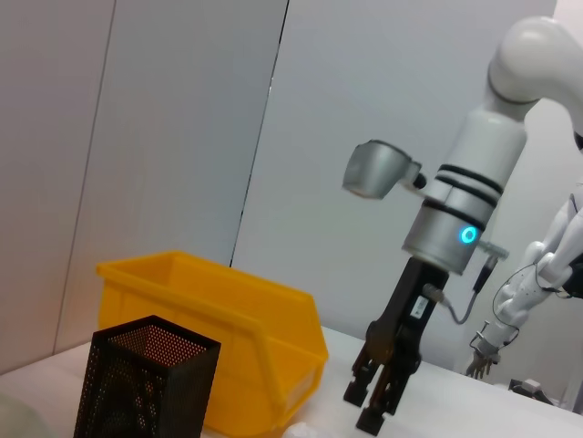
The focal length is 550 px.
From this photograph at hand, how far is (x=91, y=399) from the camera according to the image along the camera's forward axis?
412mm

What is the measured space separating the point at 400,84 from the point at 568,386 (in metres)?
2.039

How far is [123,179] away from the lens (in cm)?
63.0

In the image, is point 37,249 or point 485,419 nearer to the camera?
point 37,249

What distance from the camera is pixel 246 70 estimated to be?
0.840 metres

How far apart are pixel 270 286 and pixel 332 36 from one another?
475 mm

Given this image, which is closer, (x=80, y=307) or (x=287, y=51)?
(x=80, y=307)

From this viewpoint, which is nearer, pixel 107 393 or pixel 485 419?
pixel 107 393

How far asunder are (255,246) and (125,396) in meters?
0.573

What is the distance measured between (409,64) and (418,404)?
0.504 m

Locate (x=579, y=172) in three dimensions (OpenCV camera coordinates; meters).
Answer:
(1.250, -0.210, 2.381)

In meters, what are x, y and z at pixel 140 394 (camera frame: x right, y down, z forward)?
(-0.102, 0.122, 0.395)

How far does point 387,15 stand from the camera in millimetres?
873

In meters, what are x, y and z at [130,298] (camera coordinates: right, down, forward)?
(-0.149, 0.074, 0.535)

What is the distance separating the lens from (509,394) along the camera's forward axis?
79.3cm

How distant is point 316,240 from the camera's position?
3.053 feet

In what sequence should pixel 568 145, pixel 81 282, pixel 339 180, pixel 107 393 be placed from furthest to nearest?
pixel 568 145, pixel 339 180, pixel 81 282, pixel 107 393

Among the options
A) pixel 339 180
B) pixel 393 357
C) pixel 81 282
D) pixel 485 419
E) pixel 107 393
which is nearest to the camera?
pixel 107 393

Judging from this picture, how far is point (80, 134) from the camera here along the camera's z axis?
0.548m

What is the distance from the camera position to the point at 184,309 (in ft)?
1.682

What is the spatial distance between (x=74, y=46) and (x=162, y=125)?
175 millimetres

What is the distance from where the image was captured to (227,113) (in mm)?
820

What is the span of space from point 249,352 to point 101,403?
13.4 centimetres
